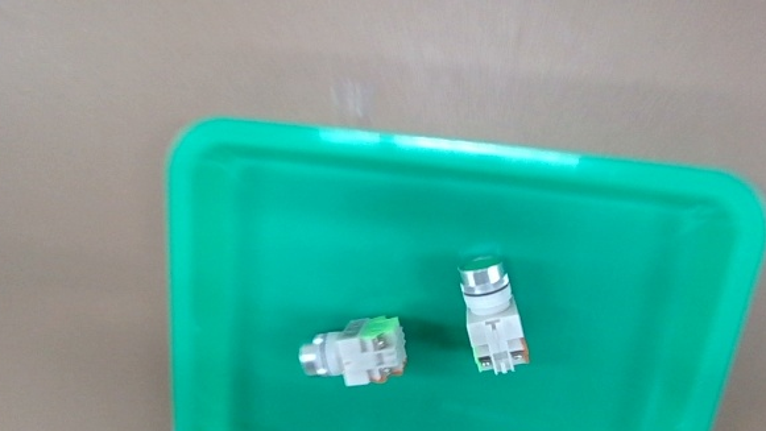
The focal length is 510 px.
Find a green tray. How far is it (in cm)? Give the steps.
Location: (618, 332)
Edges: (171, 313), (726, 376)
Size in pixels = √((726 − 171)² + (376 − 313)²) = 559 px
Actual size ≈ 34.8 cm
Distance from the camera = focal length × actual size / size in pixels = 510 × 34.8 / 559 = 31.7 cm
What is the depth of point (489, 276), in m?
0.30
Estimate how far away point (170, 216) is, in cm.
32.1
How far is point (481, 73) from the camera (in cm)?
29.9
